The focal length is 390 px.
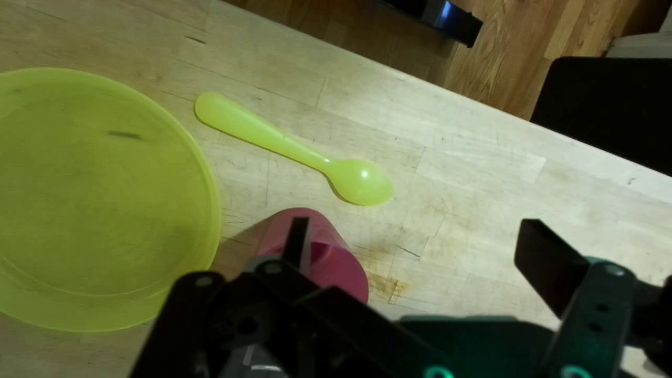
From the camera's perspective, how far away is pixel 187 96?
26.4cm

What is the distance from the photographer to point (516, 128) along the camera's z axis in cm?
30.8

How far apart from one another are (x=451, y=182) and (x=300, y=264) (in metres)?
0.217

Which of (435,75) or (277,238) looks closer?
(277,238)

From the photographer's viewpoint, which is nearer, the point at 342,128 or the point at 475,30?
the point at 342,128

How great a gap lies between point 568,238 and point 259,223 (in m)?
0.273

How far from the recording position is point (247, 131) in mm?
273

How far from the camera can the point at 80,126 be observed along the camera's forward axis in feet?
0.847

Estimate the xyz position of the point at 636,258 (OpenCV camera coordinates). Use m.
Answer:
(0.283, 0.064, 0.367)

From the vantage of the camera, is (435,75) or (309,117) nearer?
(309,117)

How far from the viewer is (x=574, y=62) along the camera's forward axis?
1.117 meters

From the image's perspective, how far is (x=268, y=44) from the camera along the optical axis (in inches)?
10.30

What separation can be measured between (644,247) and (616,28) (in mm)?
1162

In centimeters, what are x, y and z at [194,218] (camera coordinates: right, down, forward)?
(-10.9, 2.1, 29.0)

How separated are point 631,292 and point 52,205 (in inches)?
12.83

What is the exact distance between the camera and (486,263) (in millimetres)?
342

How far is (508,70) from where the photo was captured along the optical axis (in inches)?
46.96
